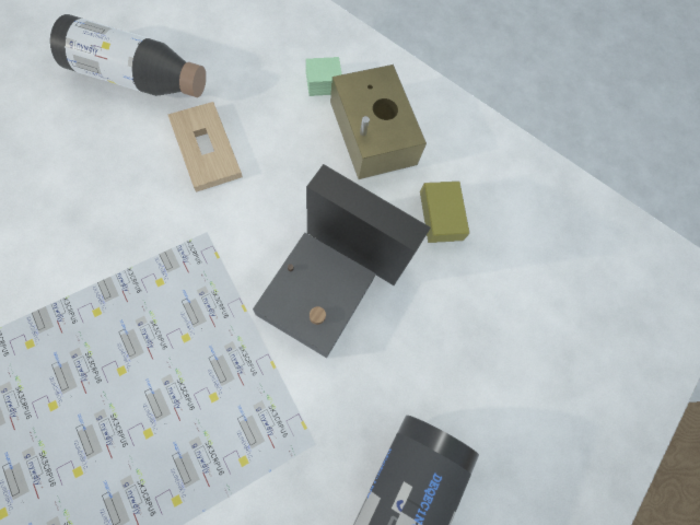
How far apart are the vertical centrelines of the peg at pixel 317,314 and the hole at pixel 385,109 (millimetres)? about 207 mm
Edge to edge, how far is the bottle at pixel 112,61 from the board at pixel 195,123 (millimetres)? about 7 mm
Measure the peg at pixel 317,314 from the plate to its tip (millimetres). about 8 mm
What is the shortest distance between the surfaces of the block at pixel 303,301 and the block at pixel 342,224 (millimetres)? about 7 mm
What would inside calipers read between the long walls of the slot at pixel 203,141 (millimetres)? about 12 mm
